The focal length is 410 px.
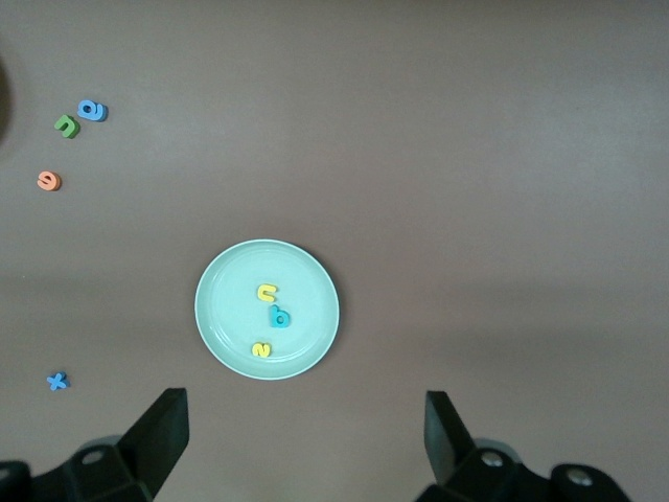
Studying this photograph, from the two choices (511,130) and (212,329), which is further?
(212,329)

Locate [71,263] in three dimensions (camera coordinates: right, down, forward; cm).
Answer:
(-38.3, 1.5, 57.9)

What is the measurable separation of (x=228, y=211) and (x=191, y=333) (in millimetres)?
187

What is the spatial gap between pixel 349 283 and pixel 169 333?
274mm

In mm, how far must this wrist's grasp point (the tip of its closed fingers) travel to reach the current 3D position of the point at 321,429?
486

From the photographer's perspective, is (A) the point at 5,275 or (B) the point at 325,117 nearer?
(B) the point at 325,117

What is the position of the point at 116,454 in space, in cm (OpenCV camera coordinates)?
(-6.1, 5.6, 11.1)

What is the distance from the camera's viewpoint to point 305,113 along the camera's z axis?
53.5 cm

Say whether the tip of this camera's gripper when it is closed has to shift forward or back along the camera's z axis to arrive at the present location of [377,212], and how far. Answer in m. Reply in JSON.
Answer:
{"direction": "forward", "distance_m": 0.388}

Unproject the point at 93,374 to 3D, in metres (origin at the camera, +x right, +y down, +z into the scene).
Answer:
(-0.368, 0.185, 0.605)

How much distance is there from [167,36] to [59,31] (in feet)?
0.478

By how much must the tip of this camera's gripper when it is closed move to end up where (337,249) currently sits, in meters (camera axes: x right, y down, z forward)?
(0.011, -0.064, 0.398)

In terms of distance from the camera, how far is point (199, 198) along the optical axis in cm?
55.8

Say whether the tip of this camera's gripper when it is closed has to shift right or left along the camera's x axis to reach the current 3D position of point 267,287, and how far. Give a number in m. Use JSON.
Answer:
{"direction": "left", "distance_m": 0.087}

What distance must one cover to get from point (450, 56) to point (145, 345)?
1.916ft

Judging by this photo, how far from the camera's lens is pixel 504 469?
0.330ft

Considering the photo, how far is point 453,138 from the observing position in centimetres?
53.3

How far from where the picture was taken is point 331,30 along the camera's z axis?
1.700 ft

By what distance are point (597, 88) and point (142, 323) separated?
70.0 centimetres

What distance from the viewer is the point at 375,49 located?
520 millimetres

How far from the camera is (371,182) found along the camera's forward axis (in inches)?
21.49

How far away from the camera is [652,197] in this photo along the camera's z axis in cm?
53.5

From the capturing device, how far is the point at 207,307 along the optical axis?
0.567 metres

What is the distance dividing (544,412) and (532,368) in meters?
0.071
